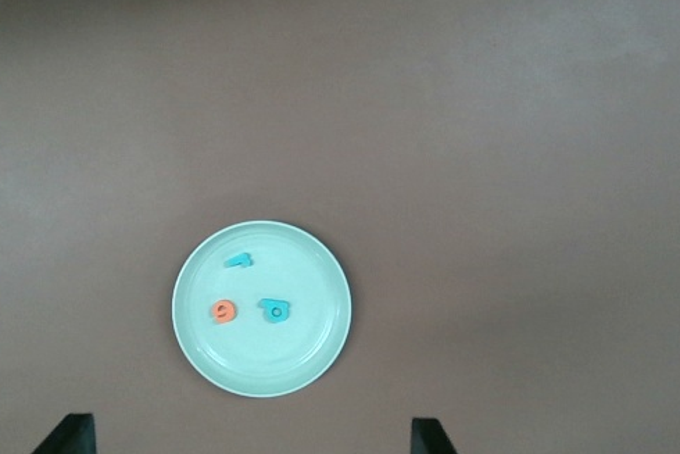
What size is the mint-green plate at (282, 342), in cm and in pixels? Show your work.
Physical size ~ 19.9 cm
Opposite edges: (172, 308), (350, 308)
Size in the image = 350 - 172 = 178 px
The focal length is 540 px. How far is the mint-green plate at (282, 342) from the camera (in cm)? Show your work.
Distance from the camera = focal length * physical size / size in the image = 540 * 19.9 / 178 = 60.4 cm
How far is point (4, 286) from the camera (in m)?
0.614
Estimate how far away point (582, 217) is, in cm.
62.7
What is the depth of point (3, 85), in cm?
60.1
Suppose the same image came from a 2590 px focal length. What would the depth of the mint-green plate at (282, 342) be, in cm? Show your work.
Distance from the camera = focal length * physical size / size in the image = 2590 * 19.9 / 178 = 289.6 cm
